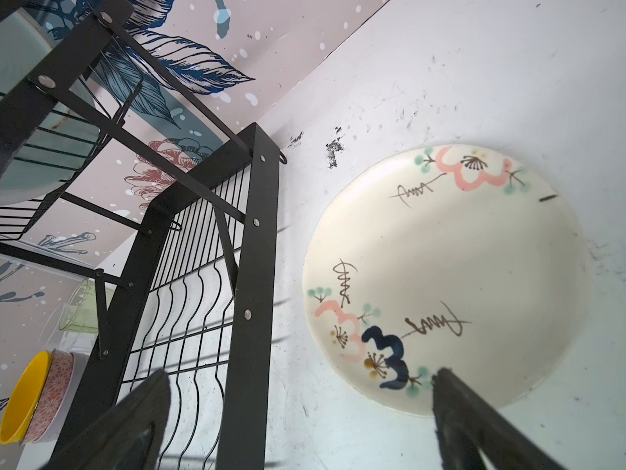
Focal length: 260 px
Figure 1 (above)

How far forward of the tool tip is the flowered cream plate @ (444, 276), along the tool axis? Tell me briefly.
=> 96 millimetres forward.
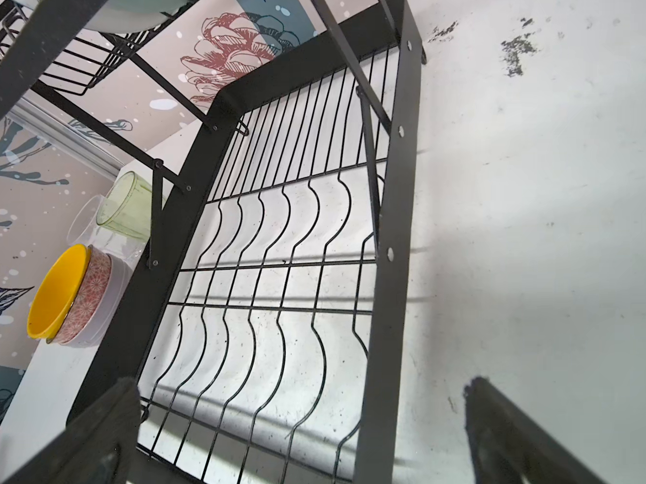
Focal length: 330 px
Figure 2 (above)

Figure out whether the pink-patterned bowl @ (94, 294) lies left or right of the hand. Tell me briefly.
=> It's left for the pink-patterned bowl @ (94, 294).
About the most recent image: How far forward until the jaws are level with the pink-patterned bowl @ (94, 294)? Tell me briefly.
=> The pink-patterned bowl @ (94, 294) is 241 millimetres ahead.
